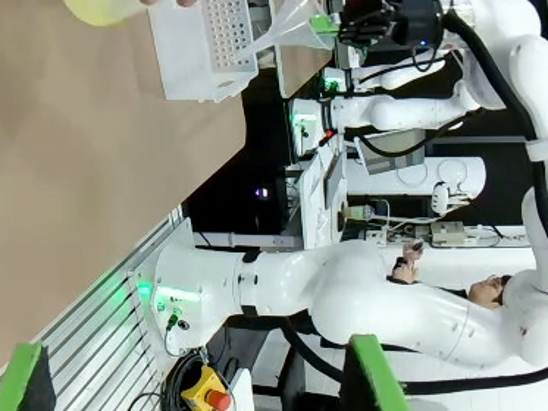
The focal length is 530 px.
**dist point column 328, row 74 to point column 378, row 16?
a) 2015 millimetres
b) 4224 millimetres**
a

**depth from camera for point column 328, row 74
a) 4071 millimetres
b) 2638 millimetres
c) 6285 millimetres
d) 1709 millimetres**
b

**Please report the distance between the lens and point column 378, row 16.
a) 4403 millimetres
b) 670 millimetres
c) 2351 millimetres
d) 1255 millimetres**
b

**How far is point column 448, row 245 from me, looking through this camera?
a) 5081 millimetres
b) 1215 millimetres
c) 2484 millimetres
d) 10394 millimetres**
a

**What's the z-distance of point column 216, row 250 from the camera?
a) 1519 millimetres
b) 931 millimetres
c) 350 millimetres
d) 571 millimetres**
b

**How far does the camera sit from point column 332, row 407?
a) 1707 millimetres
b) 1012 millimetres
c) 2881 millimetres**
c

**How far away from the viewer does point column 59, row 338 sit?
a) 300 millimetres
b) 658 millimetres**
b

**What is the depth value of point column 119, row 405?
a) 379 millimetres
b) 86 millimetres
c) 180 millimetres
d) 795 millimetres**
d

